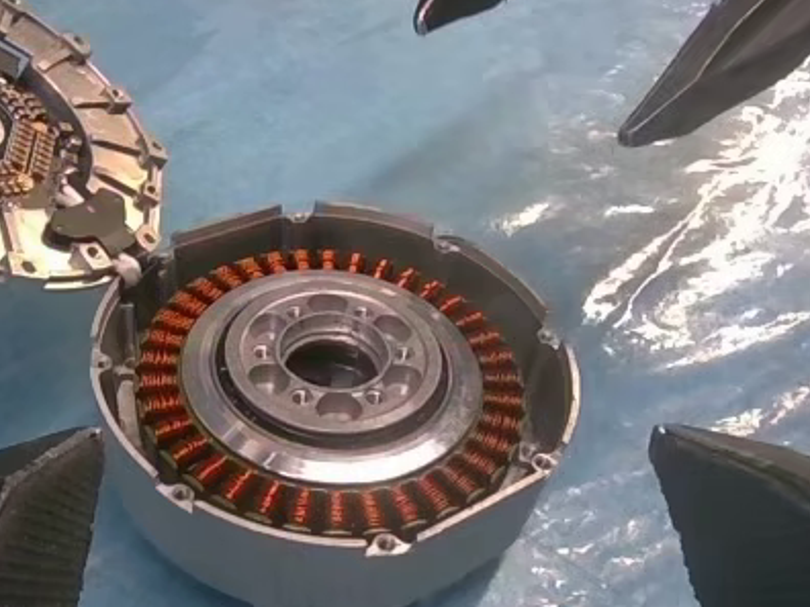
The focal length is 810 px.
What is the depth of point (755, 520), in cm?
7.9
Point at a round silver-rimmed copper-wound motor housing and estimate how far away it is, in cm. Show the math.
Pixel: (338, 395)
Edges: (101, 410), (577, 410)
Apparent span = 577 - 101 = 476 px
Actual span: about 8.9 cm
Distance from the camera = focal length * actual span / apparent span = 810 * 8.9 / 476 = 15.1 cm
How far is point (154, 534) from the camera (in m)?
0.144
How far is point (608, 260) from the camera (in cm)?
24.1
